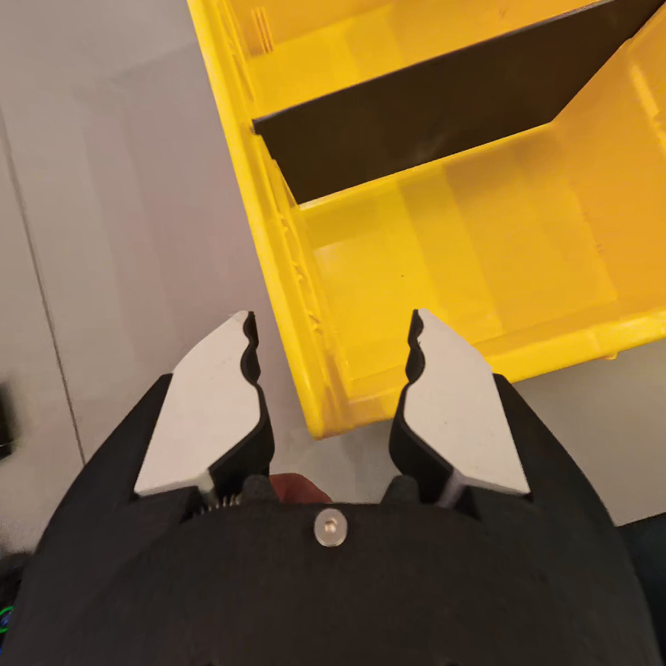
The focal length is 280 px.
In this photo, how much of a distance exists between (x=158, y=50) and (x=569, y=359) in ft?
1.19

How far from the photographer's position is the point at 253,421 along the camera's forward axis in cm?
7.2

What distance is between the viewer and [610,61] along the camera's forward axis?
15.2 cm

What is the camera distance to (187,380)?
8.5cm

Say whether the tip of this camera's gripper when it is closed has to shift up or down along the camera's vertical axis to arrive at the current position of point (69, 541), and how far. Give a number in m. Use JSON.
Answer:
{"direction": "down", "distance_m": 0.048}

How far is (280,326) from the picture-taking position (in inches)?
3.90

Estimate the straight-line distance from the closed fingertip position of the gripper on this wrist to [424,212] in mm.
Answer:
112

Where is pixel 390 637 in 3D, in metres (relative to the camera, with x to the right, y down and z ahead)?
(0.008, 0.041, 0.038)

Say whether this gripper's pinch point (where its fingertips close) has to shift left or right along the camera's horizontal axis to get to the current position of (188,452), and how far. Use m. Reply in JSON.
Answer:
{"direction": "left", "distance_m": 0.034}

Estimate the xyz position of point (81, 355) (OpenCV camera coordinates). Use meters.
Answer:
(-0.193, 0.017, 0.215)

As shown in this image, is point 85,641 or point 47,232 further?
point 47,232

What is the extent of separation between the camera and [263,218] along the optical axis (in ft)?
0.34

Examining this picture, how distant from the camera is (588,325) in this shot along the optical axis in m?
0.14

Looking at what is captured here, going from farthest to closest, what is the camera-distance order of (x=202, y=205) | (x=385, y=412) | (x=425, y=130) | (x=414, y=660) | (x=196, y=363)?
(x=202, y=205) > (x=425, y=130) > (x=385, y=412) > (x=196, y=363) > (x=414, y=660)

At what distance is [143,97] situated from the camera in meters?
0.23

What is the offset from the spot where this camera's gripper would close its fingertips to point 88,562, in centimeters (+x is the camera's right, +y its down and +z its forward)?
(-4.2, 5.0, -9.5)

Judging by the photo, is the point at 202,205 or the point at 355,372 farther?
the point at 202,205

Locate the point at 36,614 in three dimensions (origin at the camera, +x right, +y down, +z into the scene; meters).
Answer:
(-0.045, 0.043, 0.043)

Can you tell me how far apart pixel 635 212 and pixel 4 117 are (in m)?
0.47

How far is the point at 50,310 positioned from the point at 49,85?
18.8cm

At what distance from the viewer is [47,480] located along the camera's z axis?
0.704ft

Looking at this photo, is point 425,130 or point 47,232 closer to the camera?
point 425,130

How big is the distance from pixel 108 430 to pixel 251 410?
0.664ft

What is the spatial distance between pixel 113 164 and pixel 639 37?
1.111 ft

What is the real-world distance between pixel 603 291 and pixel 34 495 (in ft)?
1.43

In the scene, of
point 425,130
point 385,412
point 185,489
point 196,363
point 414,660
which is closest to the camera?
point 414,660

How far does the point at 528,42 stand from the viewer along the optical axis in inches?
4.95
